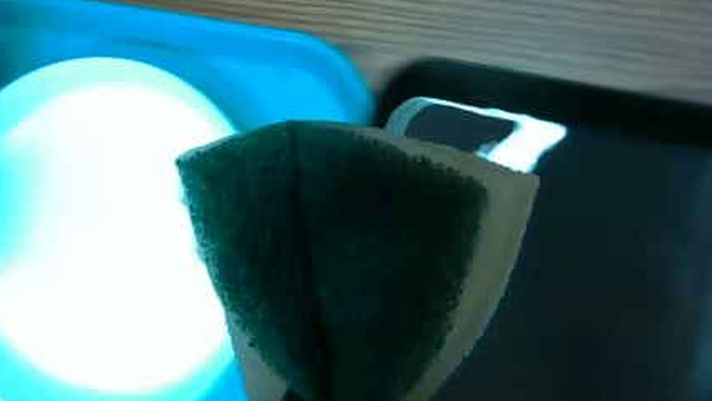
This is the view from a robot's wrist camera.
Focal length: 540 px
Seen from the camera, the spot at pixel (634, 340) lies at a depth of 251 mm.
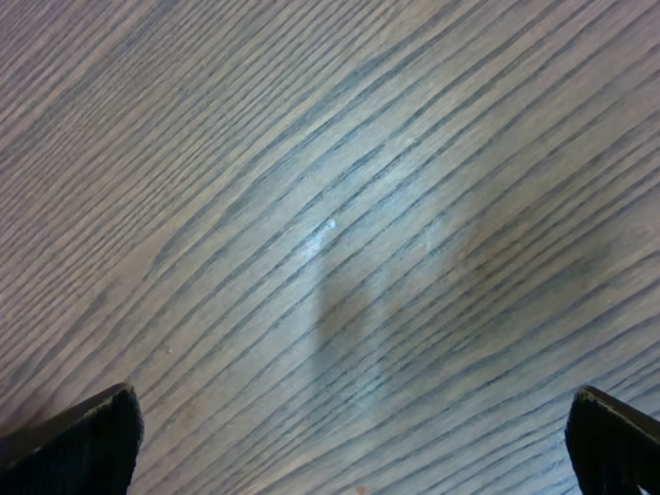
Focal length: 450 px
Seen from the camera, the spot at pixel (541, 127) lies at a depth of 171 mm.
